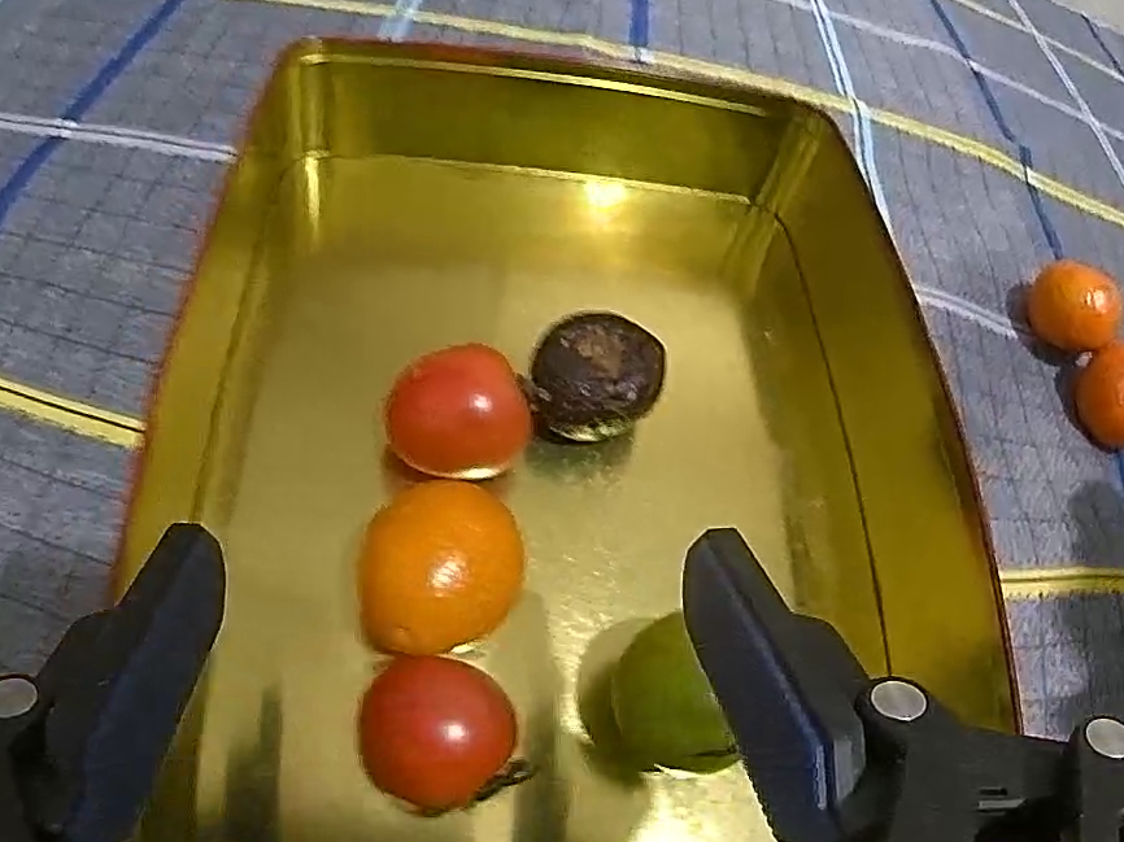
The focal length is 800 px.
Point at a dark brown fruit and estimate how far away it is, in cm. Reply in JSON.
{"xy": [593, 380], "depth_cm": 19.2}
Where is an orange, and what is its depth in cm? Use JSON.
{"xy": [443, 557], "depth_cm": 15.2}
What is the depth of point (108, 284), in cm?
22.5
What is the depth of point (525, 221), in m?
0.252
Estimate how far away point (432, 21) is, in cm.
32.6
